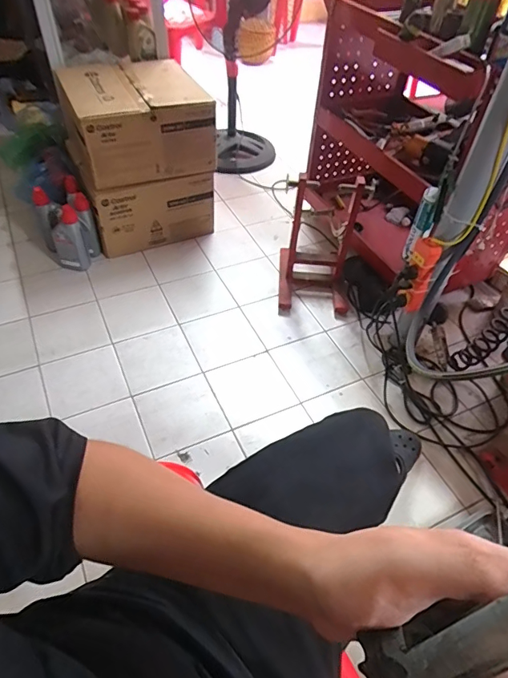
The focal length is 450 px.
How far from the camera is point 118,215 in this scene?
1519mm

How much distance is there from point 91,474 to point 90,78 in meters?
1.536

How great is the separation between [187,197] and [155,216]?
0.130 meters

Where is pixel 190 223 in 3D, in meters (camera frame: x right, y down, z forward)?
(-0.242, -0.437, 1.702)

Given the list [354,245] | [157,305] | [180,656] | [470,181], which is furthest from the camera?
[354,245]

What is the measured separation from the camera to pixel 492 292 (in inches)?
62.10

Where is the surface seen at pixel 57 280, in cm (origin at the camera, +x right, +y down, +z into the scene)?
(-67.7, -20.3, 154.2)

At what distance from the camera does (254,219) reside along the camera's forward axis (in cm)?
185.4

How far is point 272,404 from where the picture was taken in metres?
1.210

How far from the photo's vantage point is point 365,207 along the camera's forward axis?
182.3 cm

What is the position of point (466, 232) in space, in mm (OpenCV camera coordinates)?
(488, -245, 1027)

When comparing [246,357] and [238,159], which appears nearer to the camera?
[246,357]

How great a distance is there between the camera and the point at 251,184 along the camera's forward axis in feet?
6.869

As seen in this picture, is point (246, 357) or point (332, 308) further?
point (332, 308)

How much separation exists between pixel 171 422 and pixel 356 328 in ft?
2.189

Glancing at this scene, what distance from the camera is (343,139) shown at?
175.5 cm

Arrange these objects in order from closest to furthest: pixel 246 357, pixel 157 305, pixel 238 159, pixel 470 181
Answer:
1. pixel 470 181
2. pixel 246 357
3. pixel 157 305
4. pixel 238 159

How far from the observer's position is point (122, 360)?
1309mm

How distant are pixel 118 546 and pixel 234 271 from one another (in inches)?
54.24

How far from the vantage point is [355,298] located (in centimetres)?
157.4

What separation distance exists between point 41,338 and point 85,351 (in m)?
0.160

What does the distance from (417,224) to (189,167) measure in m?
0.767

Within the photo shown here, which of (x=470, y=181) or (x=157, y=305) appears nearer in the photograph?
(x=470, y=181)
